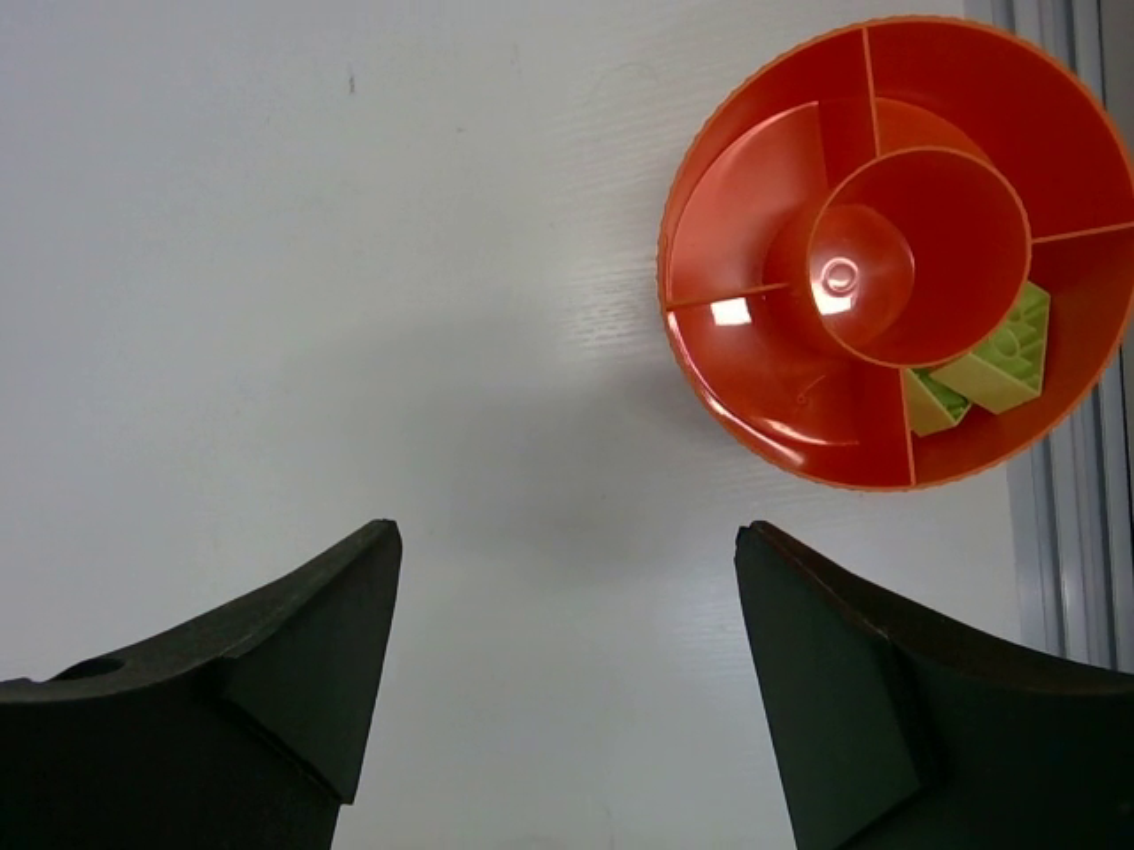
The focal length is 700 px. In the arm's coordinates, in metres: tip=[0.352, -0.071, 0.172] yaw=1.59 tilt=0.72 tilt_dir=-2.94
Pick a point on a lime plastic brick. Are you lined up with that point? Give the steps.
Lime plastic brick: at (998, 376)
Spot straight below the gripper: (633, 421)
Gap right in the picture ~ 0.132 m
Gap up in the picture ~ 0.027 m
Picture right, in the arm's axes = (cos(yaw), sin(yaw)) = (cos(1.59), sin(1.59)) = (-0.019, 1.000)
Picture up, in the arm's axes = (-sin(yaw), cos(yaw)) = (-1.000, -0.019)
Move = gap right * picture right + gap up * picture up = 0.132 * (-0.019, 1.000) + 0.027 * (-1.000, -0.019) = (-0.030, 0.131) m
Target = tip + move = (0.352, -0.071) + (-0.030, 0.131) = (0.322, 0.060) m
Distance to move = sqrt((-0.030)**2 + 0.131**2) = 0.134 m
Lined up (within 0.02 m)? 0.134 >= 0.02, so no
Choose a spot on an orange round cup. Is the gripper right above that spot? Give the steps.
Orange round cup: at (869, 204)
Spot straight below the gripper: (633, 421)
Gap right in the picture ~ 0.092 m
Gap up in the picture ~ 0.090 m
Picture right, in the arm's axes = (cos(yaw), sin(yaw)) = (cos(1.59), sin(1.59)) = (-0.019, 1.000)
Picture up, in the arm's axes = (-sin(yaw), cos(yaw)) = (-1.000, -0.019)
Move = gap right * picture right + gap up * picture up = 0.092 * (-0.019, 1.000) + 0.090 * (-1.000, -0.019) = (-0.092, 0.090) m
Target = tip + move = (0.352, -0.071) + (-0.092, 0.090) = (0.260, 0.019) m
Distance to move = sqrt((-0.092)**2 + 0.090**2) = 0.129 m
Lined up (within 0.02 m)? 0.129 >= 0.02, so no
